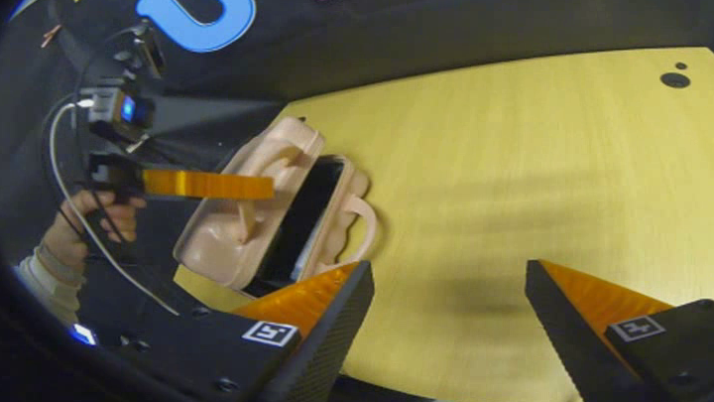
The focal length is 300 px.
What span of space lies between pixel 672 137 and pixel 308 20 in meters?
0.680

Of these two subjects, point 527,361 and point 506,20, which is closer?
point 527,361

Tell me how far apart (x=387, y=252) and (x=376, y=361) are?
0.175 m

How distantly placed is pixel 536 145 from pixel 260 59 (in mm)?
653

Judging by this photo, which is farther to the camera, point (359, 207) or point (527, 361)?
point (359, 207)

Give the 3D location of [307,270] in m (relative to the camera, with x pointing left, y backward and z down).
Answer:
(0.071, -0.391, 0.106)

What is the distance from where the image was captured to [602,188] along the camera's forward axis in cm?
27.4

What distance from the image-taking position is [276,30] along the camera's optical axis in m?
0.521

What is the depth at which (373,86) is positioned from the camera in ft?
2.248

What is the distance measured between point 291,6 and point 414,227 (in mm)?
509

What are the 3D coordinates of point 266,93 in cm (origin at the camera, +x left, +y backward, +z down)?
(29.2, -81.3, -34.3)

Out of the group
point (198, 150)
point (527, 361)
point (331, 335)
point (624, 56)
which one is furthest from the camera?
point (198, 150)

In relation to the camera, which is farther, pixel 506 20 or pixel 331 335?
pixel 506 20

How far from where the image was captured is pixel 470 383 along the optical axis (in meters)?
0.248

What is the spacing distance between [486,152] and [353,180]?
0.205m

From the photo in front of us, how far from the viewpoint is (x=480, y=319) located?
11.28 inches

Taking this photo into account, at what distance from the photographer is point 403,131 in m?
0.535

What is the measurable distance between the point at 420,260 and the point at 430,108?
32.8cm

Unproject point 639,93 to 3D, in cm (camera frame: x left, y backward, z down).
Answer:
(-43.7, -28.2, -18.8)

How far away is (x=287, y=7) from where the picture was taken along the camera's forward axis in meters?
0.450

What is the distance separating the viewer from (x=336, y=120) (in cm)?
67.5

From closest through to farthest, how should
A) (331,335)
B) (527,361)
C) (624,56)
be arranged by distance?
1. (331,335)
2. (527,361)
3. (624,56)

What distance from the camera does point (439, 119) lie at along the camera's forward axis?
19.69 inches
